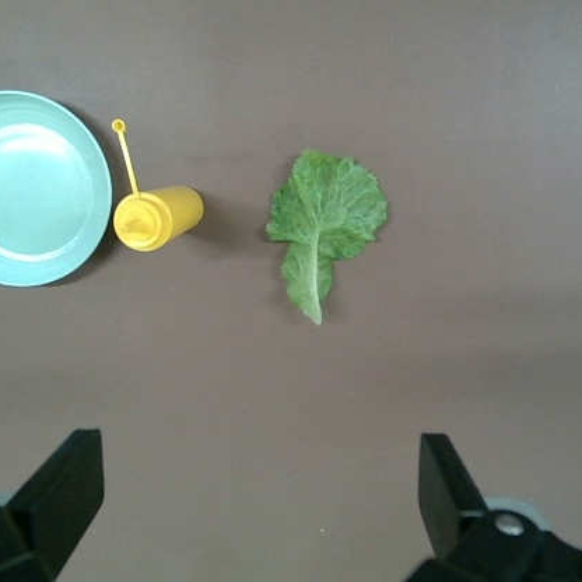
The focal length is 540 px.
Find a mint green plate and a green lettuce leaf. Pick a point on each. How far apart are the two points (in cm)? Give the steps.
Mint green plate: pixel (13, 169), depth ≈ 56.5 cm
Green lettuce leaf: pixel (330, 210), depth ≈ 55.3 cm
Difference in the image plane ≈ 33.5 cm
Depth difference = 56.5 - 55.3 = 1.2 cm
Straight-line distance = sqrt(difference in the image plane^2 + depth difference^2) = sqrt(33.5^2 + 1.2^2) = 33.5 cm
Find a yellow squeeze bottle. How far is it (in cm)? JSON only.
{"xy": [155, 217], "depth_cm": 42.3}
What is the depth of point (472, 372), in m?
0.593
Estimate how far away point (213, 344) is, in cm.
59.5
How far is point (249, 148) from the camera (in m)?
0.563
